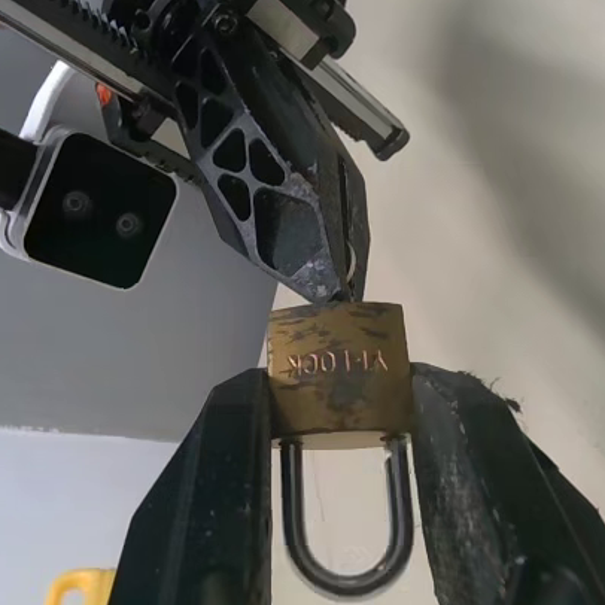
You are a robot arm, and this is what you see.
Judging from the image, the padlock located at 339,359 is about 4.8 cm long.
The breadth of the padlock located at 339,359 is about 2.1 cm.
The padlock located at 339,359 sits 9.5 cm from the camera.
